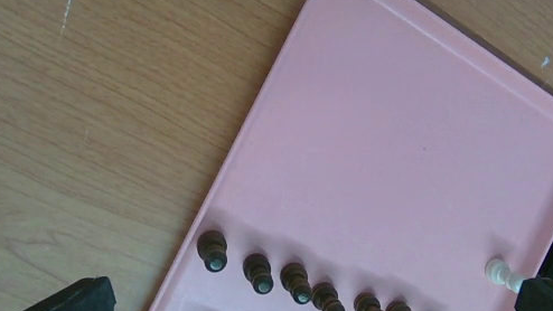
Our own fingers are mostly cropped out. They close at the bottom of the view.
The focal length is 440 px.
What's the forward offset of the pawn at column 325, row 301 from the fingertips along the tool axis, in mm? 116
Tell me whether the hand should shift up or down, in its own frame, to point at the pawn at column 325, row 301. down
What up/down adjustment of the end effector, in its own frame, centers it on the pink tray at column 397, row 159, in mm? 47 down
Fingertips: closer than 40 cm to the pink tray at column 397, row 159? yes
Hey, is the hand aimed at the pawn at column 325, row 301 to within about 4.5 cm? no
